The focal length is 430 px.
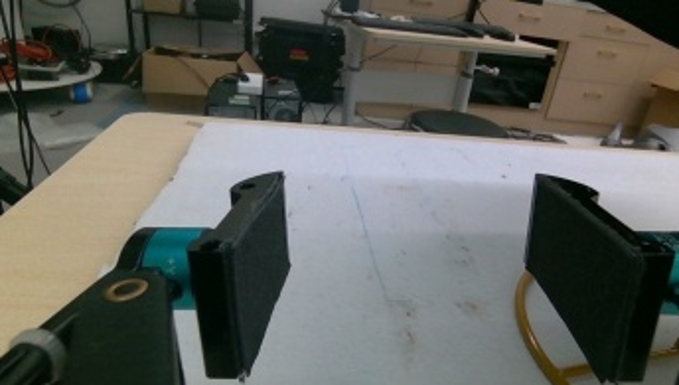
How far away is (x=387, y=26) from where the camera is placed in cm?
154.5

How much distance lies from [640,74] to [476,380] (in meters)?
3.378

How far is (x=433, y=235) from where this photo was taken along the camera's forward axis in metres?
0.292

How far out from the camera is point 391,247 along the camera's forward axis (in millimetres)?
275

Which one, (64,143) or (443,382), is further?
(64,143)

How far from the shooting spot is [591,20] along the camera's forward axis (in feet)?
8.496

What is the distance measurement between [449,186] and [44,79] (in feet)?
8.674

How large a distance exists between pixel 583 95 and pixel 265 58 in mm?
2152

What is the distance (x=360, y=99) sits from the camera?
1966mm

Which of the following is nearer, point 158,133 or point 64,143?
point 158,133

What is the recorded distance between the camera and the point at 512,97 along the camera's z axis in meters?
2.833

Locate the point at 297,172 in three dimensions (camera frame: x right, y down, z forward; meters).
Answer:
(-0.036, -0.017, 0.371)

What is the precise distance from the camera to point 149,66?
96.53 inches

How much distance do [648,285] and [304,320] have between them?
16.5 centimetres

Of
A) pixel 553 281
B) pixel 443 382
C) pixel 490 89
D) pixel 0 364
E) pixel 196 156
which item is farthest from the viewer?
pixel 490 89

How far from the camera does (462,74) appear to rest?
2076 mm

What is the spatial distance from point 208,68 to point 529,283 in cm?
248.7

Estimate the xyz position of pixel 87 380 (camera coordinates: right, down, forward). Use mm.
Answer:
(-28, 21, 51)

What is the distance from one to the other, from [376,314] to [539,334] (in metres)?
0.084

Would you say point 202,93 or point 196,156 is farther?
point 202,93

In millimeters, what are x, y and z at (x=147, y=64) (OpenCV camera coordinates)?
(-1071, -719, 2446)

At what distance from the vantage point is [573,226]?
0.277ft

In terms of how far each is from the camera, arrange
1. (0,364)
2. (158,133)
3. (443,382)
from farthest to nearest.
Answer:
1. (158,133)
2. (443,382)
3. (0,364)
